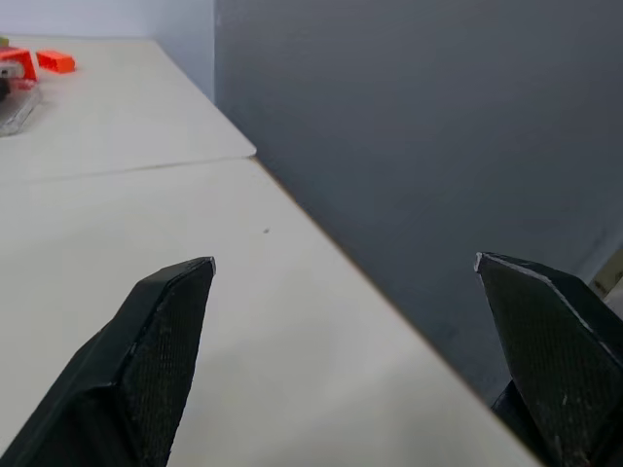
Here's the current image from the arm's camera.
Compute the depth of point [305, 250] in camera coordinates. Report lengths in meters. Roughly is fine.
0.22 m

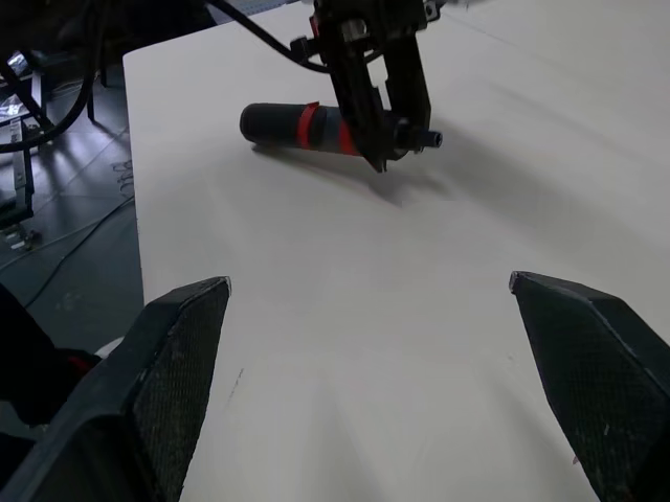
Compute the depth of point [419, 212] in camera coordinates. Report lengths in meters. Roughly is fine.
0.28 m

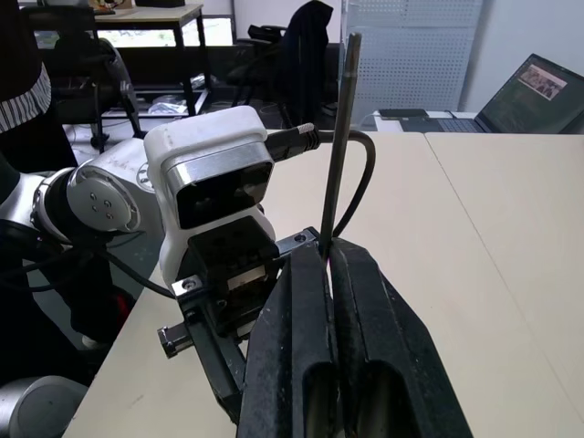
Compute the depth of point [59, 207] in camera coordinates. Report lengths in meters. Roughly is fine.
0.28 m

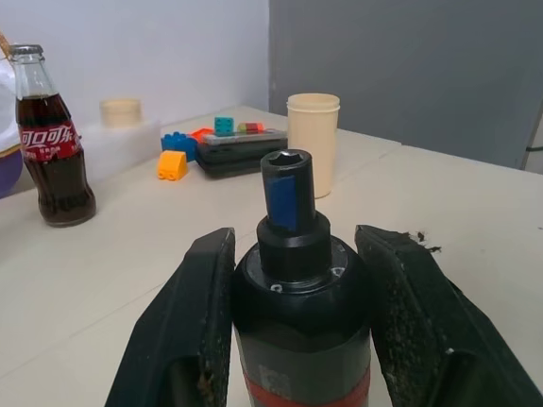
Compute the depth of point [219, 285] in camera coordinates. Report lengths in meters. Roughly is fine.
0.07 m

